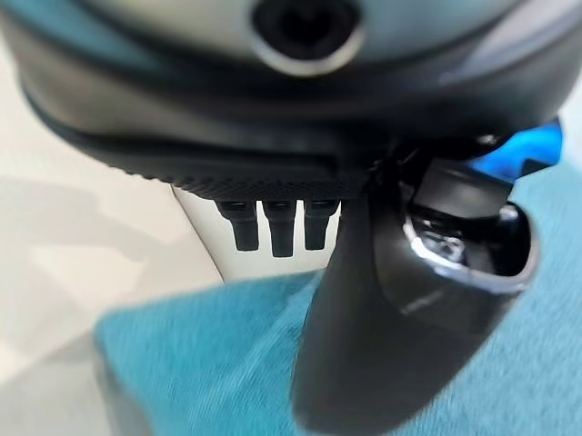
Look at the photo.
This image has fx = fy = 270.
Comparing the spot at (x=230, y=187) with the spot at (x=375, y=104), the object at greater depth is the spot at (x=230, y=187).
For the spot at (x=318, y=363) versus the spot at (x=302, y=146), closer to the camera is the spot at (x=302, y=146).
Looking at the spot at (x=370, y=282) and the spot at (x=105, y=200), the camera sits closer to the spot at (x=370, y=282).
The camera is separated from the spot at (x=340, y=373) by 89 mm.
